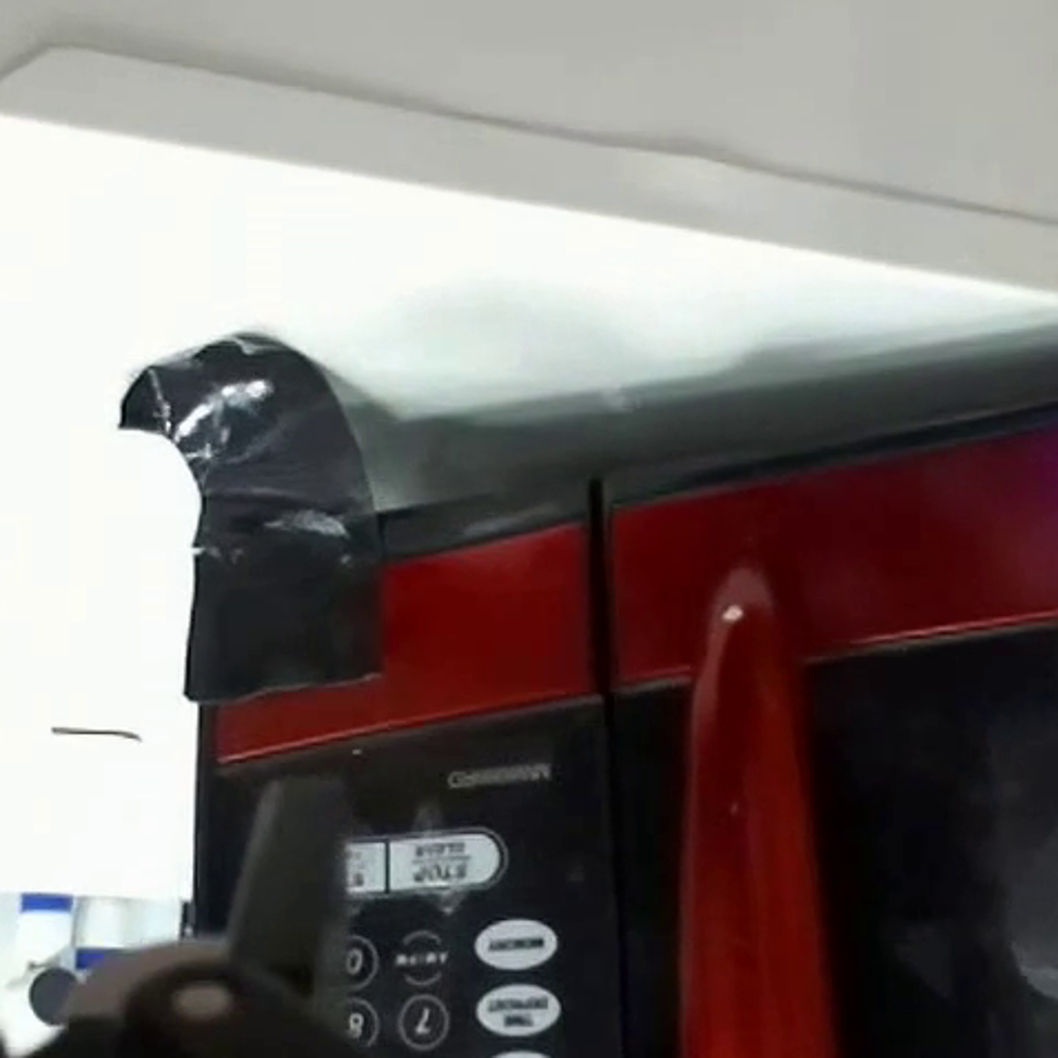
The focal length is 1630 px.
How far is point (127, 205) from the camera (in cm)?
29.3
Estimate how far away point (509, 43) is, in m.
0.29
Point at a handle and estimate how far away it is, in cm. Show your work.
Position in the image: (753, 906)
Edge pixels: (678, 893), (820, 882)
Apparent span = sqrt((820 - 678)**2 + (893 - 882)**2) = 142 px
True span ~ 2.5 cm
Depth = focal length * true span / apparent span = 1630 * 2.5 / 142 = 28.7 cm
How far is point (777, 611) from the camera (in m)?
0.31
